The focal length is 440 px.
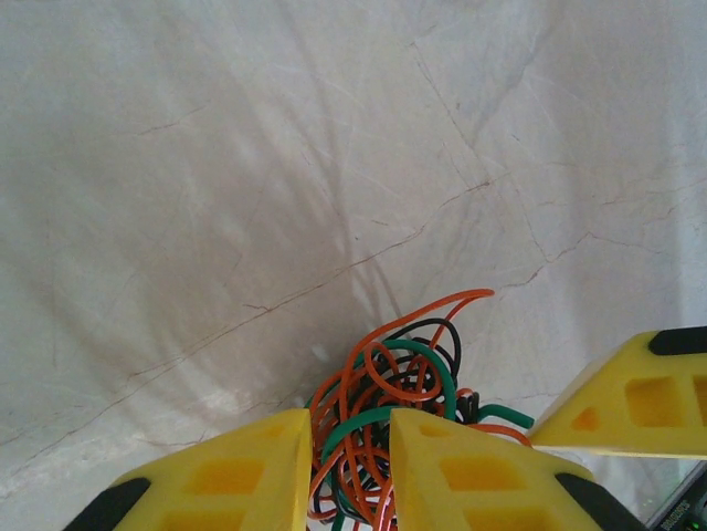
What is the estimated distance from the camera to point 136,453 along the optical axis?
10.7cm

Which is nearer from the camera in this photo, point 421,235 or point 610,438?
point 610,438

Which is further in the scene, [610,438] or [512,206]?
[512,206]

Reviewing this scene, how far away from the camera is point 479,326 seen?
0.176m

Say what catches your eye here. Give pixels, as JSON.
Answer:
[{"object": "cables", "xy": [387, 381]}]

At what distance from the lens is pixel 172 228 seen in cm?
10.3

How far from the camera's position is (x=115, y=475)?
0.345 feet

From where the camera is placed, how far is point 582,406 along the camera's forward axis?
101 mm

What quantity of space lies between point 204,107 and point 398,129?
0.060 metres

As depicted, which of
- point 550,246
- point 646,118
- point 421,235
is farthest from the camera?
point 646,118

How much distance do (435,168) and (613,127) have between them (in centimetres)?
12.1

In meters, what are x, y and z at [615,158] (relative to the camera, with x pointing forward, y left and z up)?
(0.214, -0.134, 0.054)

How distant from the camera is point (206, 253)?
4.29 inches

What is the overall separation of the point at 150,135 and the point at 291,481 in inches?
3.09

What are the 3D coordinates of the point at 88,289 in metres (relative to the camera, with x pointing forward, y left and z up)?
(0.096, 0.057, -0.005)

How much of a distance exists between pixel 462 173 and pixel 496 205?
24mm

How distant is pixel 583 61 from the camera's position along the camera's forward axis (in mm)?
186

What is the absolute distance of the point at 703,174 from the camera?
0.280m
